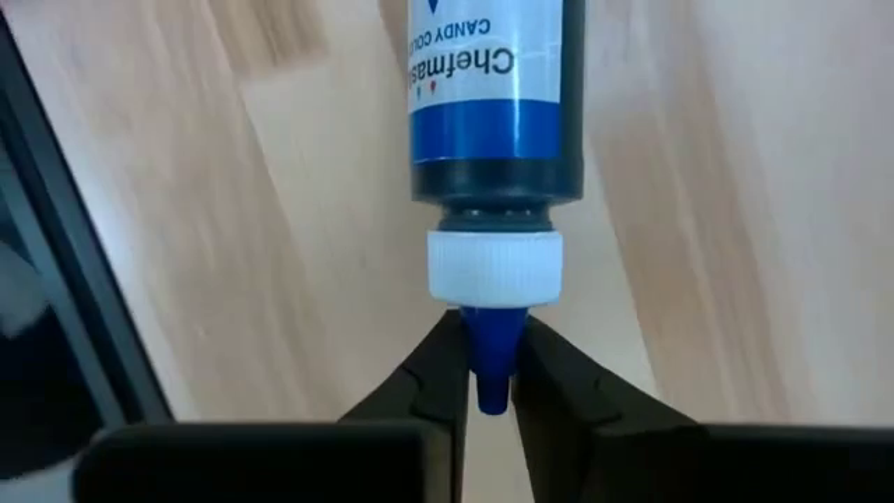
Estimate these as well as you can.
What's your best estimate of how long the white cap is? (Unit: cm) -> 2.5 cm
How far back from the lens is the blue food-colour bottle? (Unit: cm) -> 7.8 cm
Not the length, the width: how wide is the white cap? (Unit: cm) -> 1.4 cm
